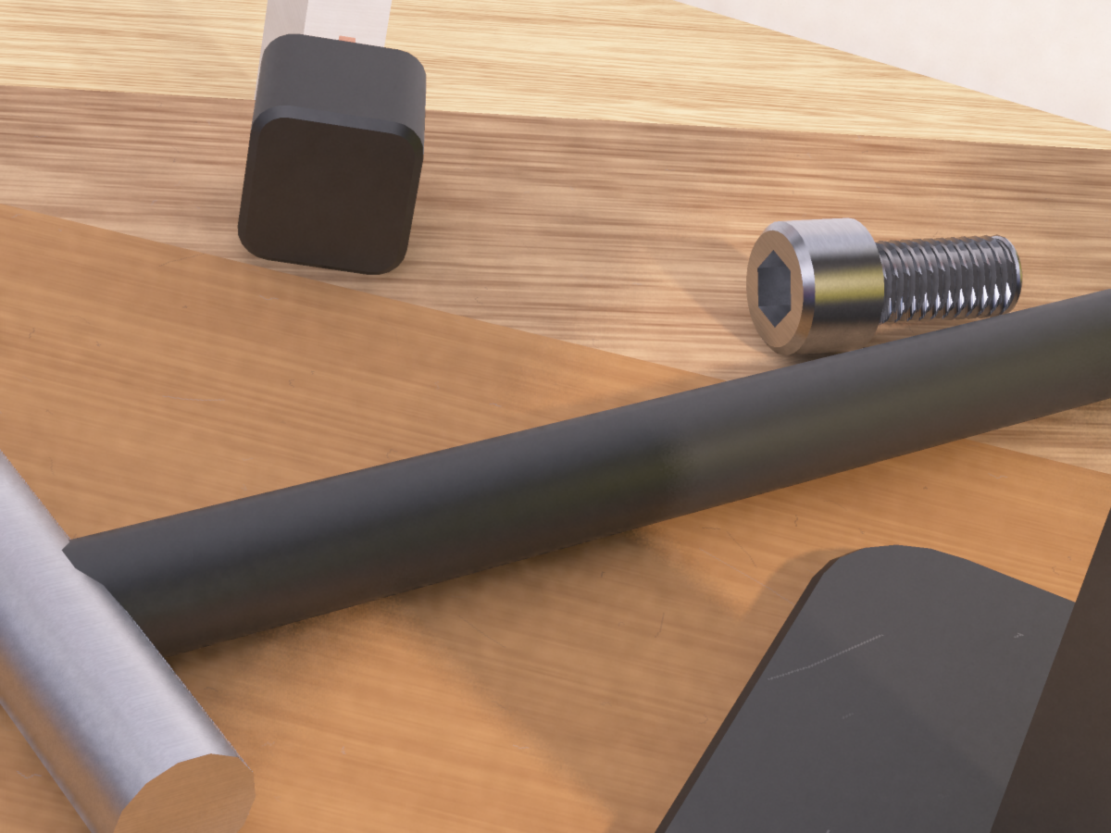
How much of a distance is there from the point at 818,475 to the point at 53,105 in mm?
218

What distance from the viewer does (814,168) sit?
702 millimetres

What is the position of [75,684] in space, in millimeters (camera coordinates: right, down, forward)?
(-80, 45, 444)

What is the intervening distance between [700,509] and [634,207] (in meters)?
0.13

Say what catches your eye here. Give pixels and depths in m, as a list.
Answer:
- bolt (869, 283): 0.607 m

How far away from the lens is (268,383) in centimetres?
57.1

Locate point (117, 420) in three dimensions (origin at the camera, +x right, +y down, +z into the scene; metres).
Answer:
(-0.090, 0.001, 0.550)

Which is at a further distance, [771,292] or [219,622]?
[771,292]

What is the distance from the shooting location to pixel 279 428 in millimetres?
558

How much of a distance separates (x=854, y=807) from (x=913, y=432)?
122mm

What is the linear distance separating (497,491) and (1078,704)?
0.15m

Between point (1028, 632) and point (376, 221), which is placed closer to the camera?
point (1028, 632)

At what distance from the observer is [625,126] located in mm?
702

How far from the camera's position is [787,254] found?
60.7 centimetres

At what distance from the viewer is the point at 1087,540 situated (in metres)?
0.58

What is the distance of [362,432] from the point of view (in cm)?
56.2

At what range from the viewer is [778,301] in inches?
24.55

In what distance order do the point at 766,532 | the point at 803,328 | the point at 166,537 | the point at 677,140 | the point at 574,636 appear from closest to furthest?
1. the point at 166,537
2. the point at 574,636
3. the point at 766,532
4. the point at 803,328
5. the point at 677,140
